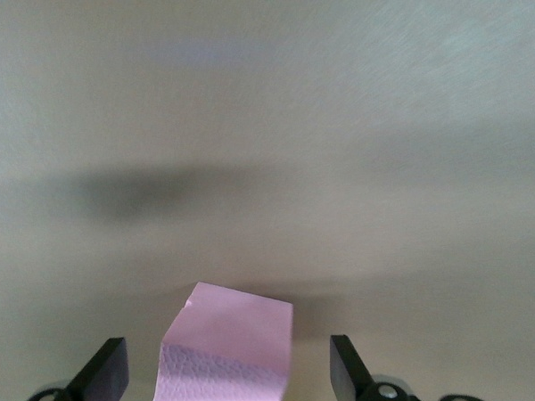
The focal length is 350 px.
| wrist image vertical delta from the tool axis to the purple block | Down by 4 mm. |
